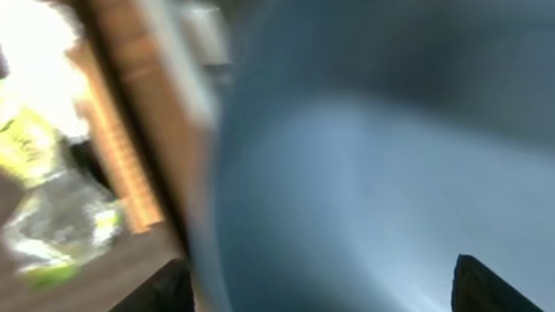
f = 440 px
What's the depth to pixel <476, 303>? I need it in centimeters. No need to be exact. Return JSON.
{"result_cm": 8}
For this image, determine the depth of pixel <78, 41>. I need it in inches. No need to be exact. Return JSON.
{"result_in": 12}
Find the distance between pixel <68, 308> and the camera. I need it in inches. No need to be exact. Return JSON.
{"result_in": 14}
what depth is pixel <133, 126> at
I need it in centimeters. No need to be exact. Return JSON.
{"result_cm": 31}
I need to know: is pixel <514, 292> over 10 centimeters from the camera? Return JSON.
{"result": false}
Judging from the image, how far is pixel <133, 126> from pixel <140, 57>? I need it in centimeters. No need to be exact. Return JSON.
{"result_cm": 5}
